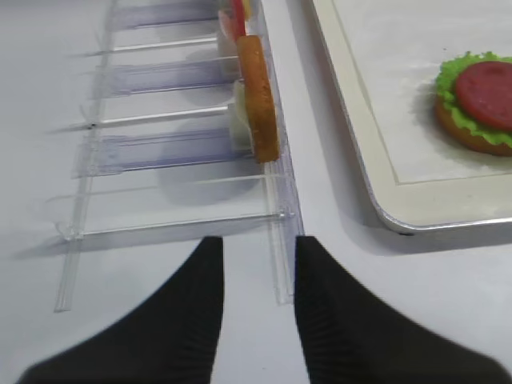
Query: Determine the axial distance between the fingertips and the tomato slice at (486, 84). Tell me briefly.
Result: Around 24.4 centimeters forward.
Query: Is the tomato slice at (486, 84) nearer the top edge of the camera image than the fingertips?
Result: Yes.
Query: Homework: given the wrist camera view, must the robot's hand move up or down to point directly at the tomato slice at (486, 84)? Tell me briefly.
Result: Shift up, then it points at the tomato slice at (486, 84).
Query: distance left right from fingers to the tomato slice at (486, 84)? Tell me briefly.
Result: 20.1 centimeters to the right, approximately.
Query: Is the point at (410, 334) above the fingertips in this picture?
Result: No.
